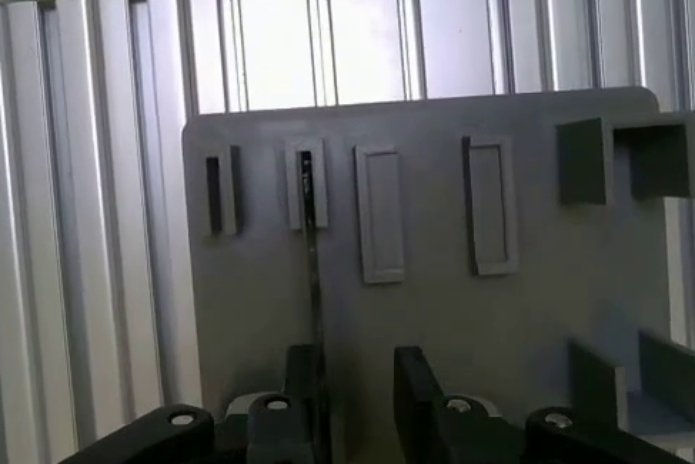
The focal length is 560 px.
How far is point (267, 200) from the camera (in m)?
0.24
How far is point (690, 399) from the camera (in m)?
0.21
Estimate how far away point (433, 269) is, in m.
0.24
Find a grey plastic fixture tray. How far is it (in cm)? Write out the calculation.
Location: (493, 226)
Endpoints: (196, 320), (666, 288)
Size in pixels = √((666 - 196)² + (320 - 288)²) = 471 px
Physical size ≈ 20.5 cm
Depth = focal length × physical size / size in pixels = 560 × 20.5 / 471 = 24.4 cm
